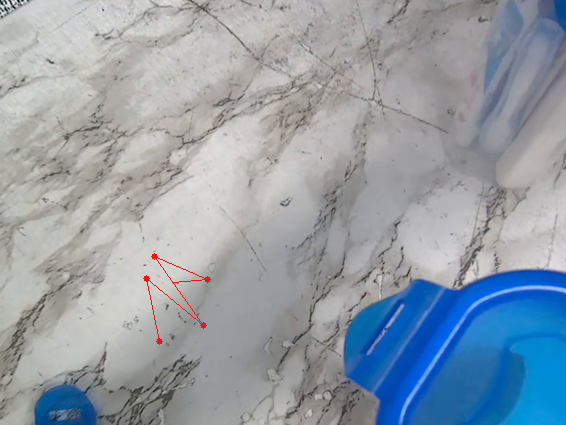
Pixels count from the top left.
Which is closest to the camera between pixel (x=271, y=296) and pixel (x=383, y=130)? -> Pixel (x=271, y=296)
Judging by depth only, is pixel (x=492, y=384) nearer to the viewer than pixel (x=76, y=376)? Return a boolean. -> True
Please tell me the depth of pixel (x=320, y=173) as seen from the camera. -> 11.6 inches
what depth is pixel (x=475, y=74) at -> 10.9 inches
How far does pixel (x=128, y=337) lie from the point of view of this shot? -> 9.8 inches
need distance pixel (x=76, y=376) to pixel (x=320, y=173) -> 7.4 inches
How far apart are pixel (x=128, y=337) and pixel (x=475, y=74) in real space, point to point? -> 9.8 inches
